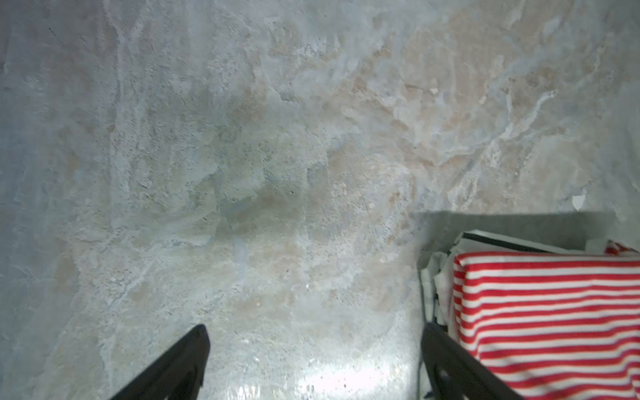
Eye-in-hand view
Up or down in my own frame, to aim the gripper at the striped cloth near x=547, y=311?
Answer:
down
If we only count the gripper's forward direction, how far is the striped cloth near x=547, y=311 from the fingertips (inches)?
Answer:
2.5
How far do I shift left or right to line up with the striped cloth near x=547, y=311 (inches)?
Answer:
right 7.6
